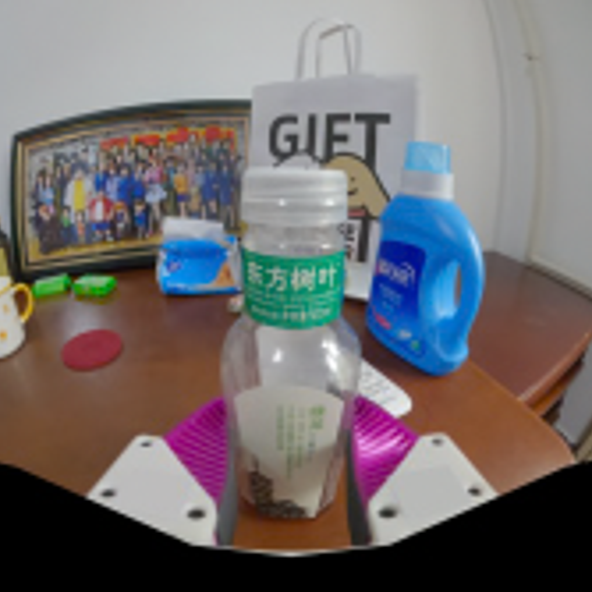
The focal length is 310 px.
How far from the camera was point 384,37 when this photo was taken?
0.609 m

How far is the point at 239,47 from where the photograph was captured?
543 millimetres

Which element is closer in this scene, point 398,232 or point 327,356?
point 327,356

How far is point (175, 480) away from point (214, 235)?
439 millimetres

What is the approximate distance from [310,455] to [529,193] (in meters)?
1.192

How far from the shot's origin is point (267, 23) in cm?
52.9

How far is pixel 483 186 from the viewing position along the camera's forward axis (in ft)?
3.020

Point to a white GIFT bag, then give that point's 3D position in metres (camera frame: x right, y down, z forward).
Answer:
(327, 136), at (0.048, -0.233, 0.410)

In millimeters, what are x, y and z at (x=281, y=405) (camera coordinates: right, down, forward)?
(-5, 39, 104)

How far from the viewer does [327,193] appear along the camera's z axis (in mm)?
91

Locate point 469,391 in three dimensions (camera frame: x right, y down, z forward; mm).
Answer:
(186, 106, 283)

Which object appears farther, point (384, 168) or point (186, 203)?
point (186, 203)

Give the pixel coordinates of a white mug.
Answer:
[1,313]

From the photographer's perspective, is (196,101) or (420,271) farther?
(196,101)

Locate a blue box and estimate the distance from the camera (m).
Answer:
(196, 257), 0.472 m

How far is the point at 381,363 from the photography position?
1.115 ft

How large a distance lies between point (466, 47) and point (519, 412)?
44.81 inches

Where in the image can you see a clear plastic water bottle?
(288, 359)

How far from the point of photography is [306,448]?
113mm

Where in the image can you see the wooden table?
[108, 395]

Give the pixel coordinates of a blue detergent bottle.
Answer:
(423,257)

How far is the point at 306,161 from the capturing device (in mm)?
445

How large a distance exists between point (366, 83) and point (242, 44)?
0.424 meters
